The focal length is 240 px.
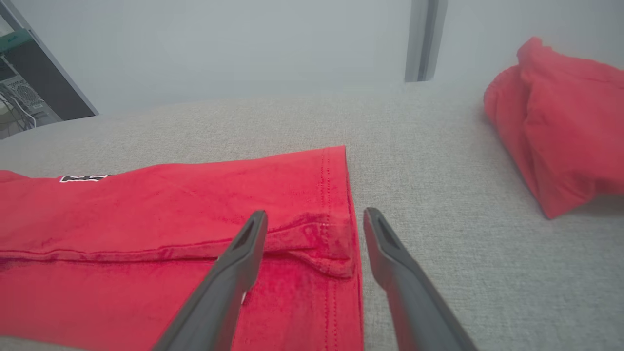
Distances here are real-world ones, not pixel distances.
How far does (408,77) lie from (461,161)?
465mm

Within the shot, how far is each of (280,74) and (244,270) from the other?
0.622 metres

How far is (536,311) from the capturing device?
118mm

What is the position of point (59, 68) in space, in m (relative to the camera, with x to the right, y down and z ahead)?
(-0.731, -0.370, 0.656)

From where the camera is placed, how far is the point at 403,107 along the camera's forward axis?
0.267 metres

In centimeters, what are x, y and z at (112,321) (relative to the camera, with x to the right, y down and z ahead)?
(-11.6, 7.3, 13.5)

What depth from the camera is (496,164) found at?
18.5 centimetres

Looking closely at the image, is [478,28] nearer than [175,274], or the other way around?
[175,274]

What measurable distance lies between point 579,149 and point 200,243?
23.1 cm

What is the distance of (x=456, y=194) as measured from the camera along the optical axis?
0.172m

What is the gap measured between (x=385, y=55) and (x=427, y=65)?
102 mm

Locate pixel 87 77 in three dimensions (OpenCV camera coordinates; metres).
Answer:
(-0.664, -0.349, 0.682)

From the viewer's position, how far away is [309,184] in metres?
0.171

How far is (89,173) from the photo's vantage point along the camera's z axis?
0.265m

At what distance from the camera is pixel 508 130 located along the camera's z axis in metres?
0.186

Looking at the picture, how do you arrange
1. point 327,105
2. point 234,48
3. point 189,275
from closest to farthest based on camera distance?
point 189,275 < point 327,105 < point 234,48

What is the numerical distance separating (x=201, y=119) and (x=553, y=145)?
0.359 meters

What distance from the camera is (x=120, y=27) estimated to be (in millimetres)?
569

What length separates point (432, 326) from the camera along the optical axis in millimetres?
59

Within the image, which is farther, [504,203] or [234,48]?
[234,48]

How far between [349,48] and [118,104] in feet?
2.374

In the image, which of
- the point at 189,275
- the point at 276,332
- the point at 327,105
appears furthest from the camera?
the point at 327,105
